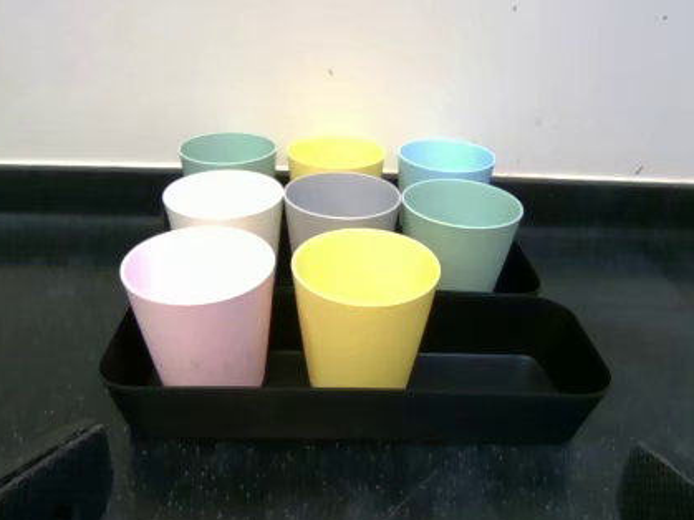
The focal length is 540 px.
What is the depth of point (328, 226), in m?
0.324
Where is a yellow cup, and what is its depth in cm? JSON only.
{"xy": [366, 270], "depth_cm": 30.2}
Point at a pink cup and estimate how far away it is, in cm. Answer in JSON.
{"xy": [196, 270], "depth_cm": 29.4}
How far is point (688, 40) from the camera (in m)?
0.461
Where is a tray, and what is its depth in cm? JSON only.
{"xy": [491, 337], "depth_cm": 33.7}
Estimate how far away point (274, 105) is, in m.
0.475
